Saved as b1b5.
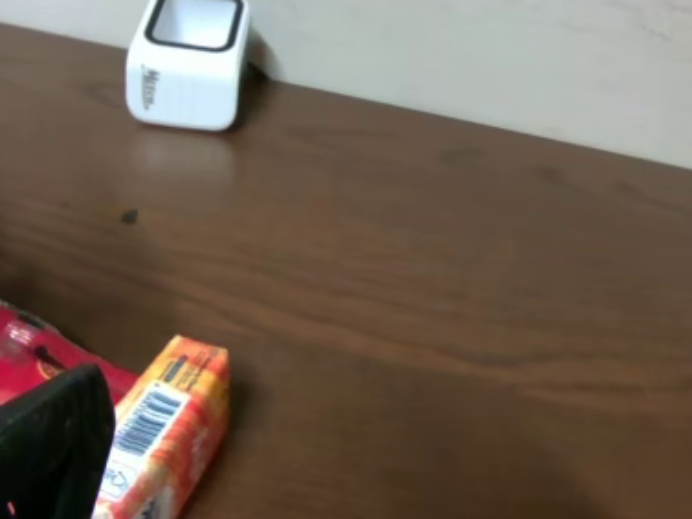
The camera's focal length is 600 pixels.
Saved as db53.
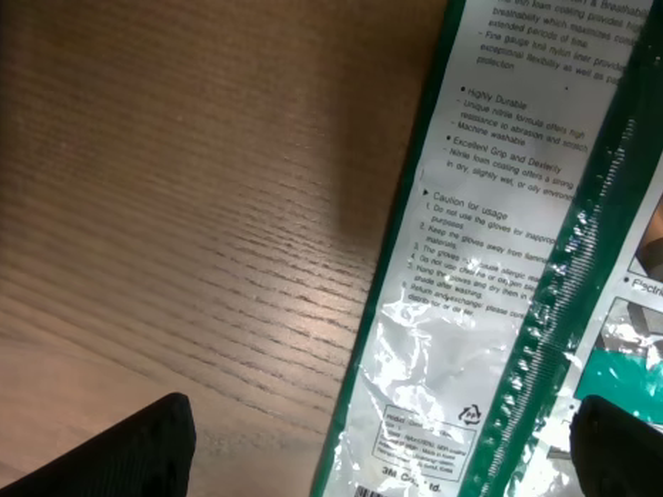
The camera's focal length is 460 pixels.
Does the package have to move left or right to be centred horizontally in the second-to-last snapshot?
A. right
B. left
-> A.
